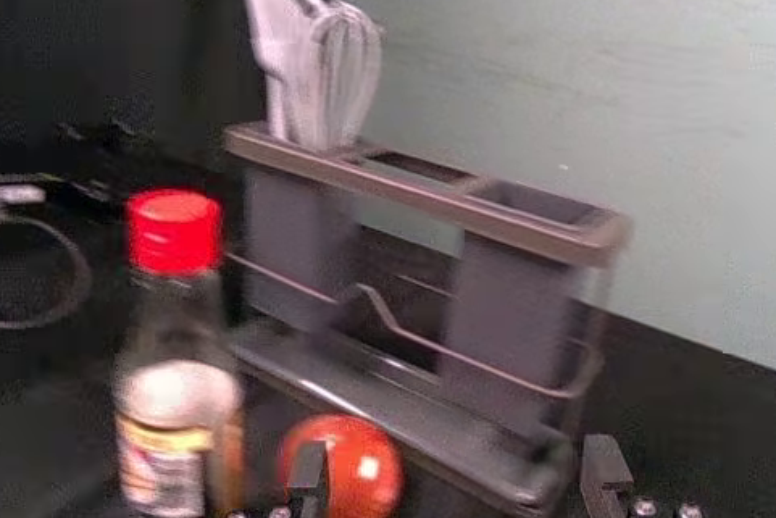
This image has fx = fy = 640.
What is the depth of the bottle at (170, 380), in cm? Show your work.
Physical size ≈ 4.8 cm
Edge pixels: (115, 380), (239, 380)
Size in the image = 239 - 115 = 124 px
Depth = focal length · physical size / size in the image = 640 · 4.8 / 124 = 24.8 cm
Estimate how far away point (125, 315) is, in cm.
47.4
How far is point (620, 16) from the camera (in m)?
0.788
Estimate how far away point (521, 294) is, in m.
0.311
